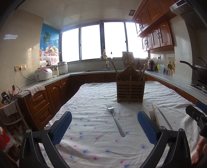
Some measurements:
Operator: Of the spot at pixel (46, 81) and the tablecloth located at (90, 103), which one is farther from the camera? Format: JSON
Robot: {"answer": "spot at pixel (46, 81)"}
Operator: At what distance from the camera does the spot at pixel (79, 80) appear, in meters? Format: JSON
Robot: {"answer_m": 1.511}
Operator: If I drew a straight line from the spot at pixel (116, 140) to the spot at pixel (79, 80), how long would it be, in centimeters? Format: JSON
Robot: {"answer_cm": 145.6}
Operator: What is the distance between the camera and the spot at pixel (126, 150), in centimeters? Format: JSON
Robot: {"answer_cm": 15.2}
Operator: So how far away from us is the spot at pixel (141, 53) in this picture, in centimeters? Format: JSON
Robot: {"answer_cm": 190.9}
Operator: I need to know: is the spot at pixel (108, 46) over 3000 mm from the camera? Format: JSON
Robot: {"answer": false}
